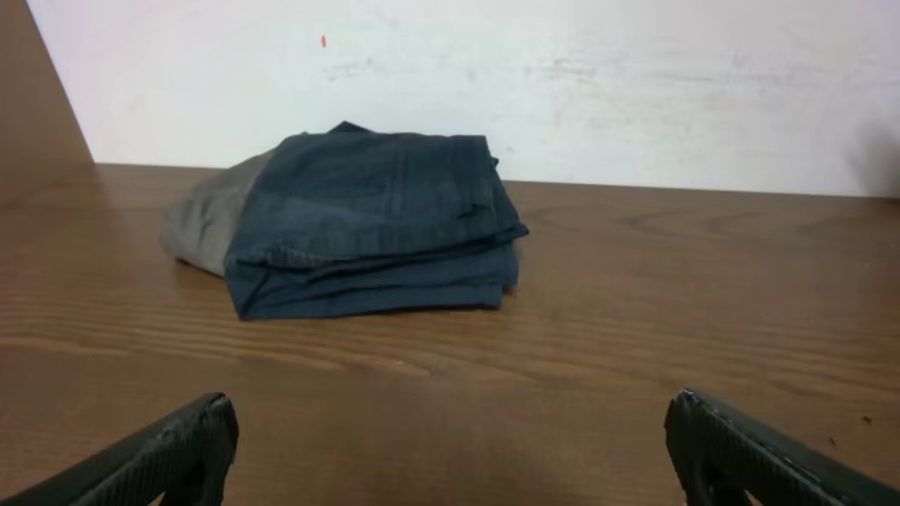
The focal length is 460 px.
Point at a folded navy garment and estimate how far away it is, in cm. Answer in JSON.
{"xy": [373, 219], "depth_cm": 40.0}
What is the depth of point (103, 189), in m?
0.561
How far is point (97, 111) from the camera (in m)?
0.592
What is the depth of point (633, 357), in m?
0.339
